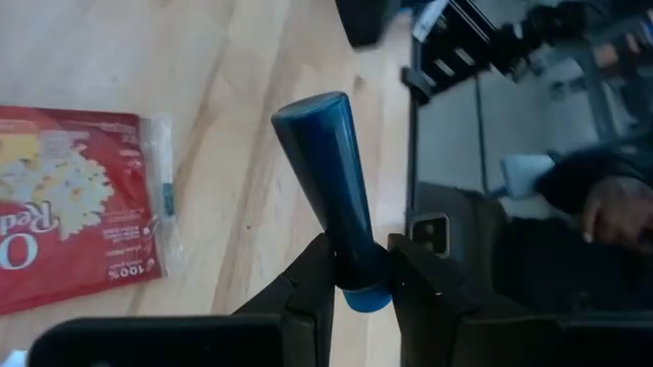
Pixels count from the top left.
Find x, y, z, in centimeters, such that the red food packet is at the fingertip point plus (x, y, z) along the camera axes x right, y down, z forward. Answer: (-15.1, -1.0, 6.4)
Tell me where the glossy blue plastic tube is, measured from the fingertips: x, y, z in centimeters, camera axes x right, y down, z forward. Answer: (-0.9, -2.1, -2.4)
